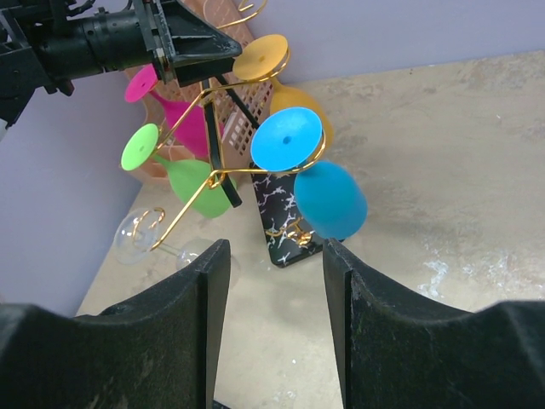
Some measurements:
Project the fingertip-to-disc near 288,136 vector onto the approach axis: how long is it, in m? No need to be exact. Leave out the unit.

0.18

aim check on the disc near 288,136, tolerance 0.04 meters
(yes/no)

No

